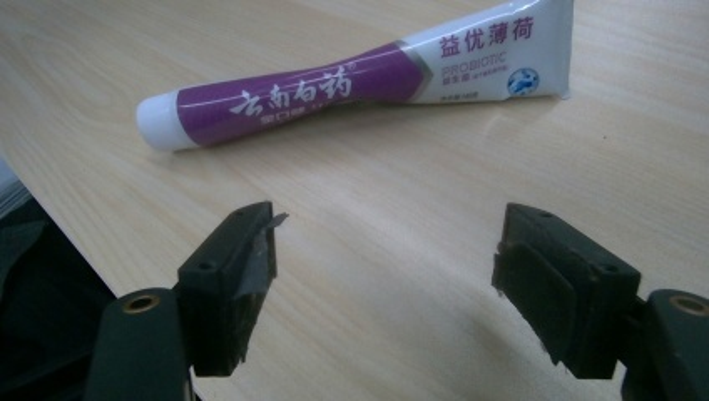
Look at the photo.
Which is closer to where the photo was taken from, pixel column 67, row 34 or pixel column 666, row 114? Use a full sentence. In the comparison between pixel column 67, row 34 and pixel column 666, row 114, the closer to the camera is pixel column 666, row 114.
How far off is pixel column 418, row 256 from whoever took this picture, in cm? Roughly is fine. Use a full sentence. Along the camera's viewing axis, pixel column 418, row 256 is 14 centimetres out.
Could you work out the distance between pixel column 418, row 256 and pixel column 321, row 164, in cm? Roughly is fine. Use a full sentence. A string stretched from pixel column 418, row 256 to pixel column 321, row 164 would measure 6 centimetres.
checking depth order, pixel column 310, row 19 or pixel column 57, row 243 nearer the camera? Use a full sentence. Looking at pixel column 310, row 19 and pixel column 57, row 243, the camera sits closer to pixel column 310, row 19.
